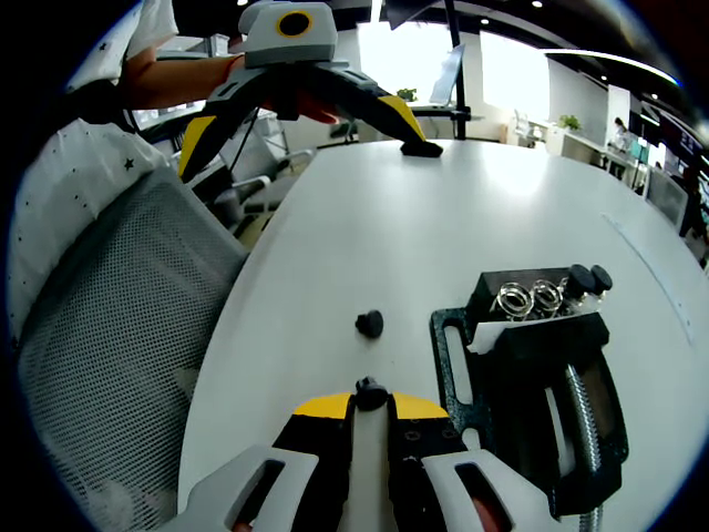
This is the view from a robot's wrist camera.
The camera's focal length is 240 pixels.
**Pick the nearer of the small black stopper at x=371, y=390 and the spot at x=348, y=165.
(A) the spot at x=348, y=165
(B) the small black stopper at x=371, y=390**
(B)

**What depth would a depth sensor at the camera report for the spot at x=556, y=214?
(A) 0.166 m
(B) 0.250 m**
(B)

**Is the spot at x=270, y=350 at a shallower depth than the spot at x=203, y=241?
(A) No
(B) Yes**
(B)

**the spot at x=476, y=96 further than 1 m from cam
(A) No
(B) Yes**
(B)

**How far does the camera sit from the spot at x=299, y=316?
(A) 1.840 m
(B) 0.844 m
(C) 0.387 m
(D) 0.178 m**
(D)

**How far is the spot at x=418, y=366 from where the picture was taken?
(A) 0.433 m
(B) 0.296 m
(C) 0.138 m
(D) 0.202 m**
(C)

